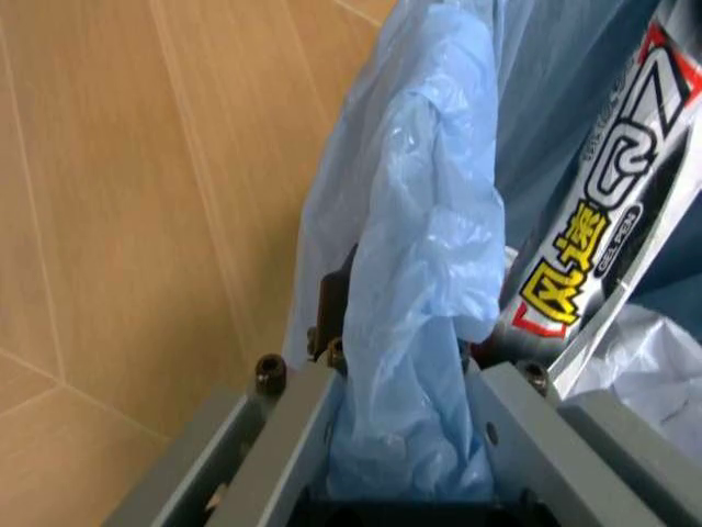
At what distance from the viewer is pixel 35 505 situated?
289 millimetres

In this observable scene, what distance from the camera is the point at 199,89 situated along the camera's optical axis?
396mm

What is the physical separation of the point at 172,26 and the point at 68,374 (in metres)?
0.30

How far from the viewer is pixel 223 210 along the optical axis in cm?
37.0

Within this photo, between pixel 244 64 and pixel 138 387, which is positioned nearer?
pixel 138 387

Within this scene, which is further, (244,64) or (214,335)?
(244,64)

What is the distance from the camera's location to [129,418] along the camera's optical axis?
1.027 feet

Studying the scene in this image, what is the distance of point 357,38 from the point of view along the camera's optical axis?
1.448ft

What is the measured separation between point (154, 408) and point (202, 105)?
241 millimetres

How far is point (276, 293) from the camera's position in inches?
14.02

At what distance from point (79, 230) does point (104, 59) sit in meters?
0.15

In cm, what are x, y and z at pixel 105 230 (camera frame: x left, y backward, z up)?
(23.8, -34.8, 2.6)

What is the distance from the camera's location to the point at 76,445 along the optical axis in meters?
0.30

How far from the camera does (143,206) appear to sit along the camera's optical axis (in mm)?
358

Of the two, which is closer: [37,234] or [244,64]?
[37,234]

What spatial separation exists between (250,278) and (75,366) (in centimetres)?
16.3

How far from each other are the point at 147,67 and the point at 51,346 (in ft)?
0.78

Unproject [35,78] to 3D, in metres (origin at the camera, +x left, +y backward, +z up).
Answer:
(0.329, -0.373, 0.148)

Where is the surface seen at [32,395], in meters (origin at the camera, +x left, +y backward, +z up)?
(0.273, -0.306, -0.085)

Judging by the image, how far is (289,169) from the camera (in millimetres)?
390

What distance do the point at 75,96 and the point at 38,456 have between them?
0.27 meters
